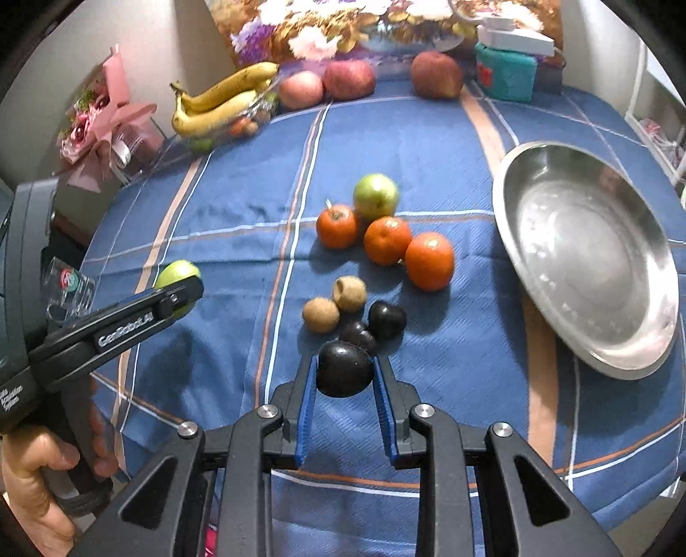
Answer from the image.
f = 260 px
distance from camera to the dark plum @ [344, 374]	11.7 centimetres.
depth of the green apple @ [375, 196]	18.5 centimetres.
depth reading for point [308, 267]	21.7 centimetres.
